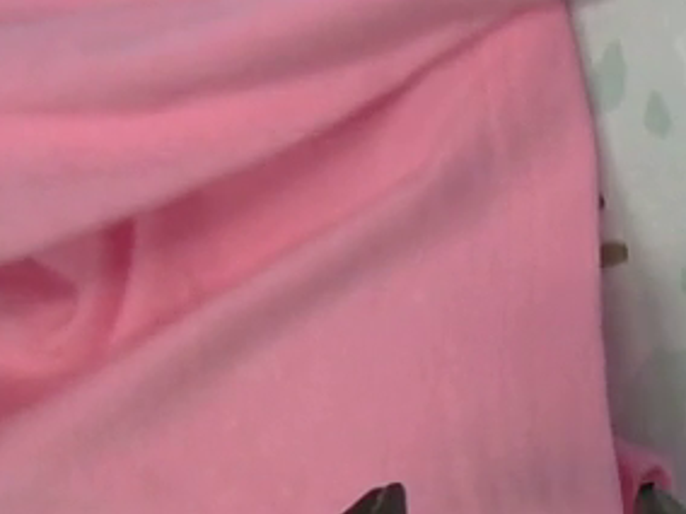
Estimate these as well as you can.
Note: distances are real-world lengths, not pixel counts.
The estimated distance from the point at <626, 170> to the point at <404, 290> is 2 inches.
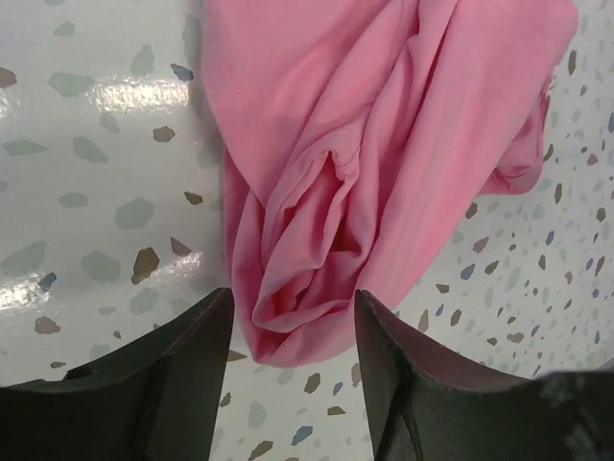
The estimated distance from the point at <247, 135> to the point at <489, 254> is 10 inches.
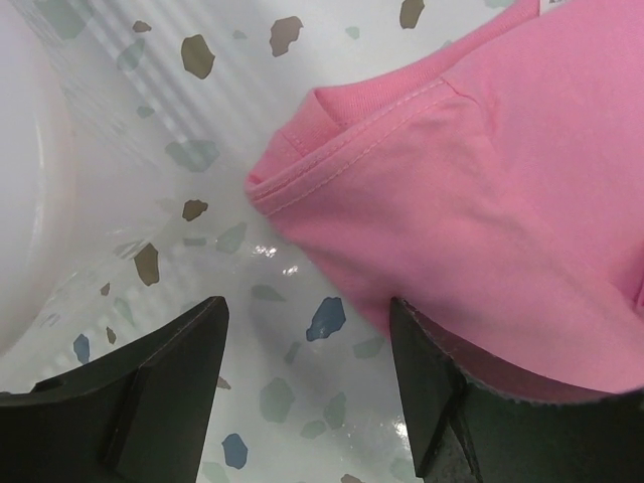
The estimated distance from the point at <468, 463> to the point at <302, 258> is 4 inches.
